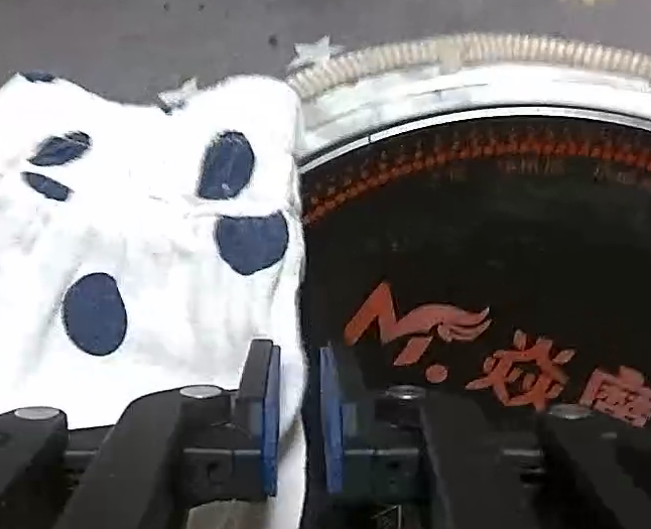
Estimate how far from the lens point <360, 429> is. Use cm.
10.4 centimetres

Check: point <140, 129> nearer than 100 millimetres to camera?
no

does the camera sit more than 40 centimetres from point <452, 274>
no

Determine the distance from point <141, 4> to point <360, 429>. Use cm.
32.5 centimetres

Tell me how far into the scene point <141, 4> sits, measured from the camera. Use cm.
36.9 centimetres

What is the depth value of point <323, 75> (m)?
0.295 metres

